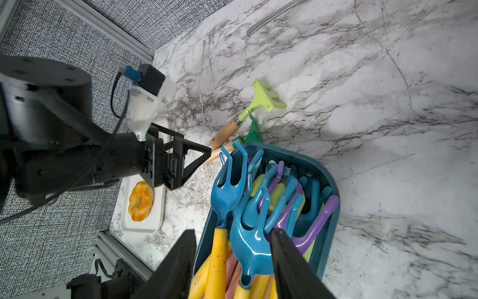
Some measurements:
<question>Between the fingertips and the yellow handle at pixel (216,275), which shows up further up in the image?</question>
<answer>the fingertips</answer>
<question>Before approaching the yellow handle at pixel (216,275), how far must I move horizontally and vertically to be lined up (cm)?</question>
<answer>2.0 cm left; 13.3 cm down</answer>
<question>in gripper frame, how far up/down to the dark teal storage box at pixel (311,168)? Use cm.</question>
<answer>3.6 cm down</answer>
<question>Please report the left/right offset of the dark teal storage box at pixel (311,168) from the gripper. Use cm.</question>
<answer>10.1 cm right</answer>
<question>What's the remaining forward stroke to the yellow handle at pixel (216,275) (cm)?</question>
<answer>~5.2 cm</answer>
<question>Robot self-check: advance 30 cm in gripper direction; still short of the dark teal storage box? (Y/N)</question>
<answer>N</answer>
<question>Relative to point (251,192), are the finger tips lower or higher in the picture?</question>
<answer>lower</answer>
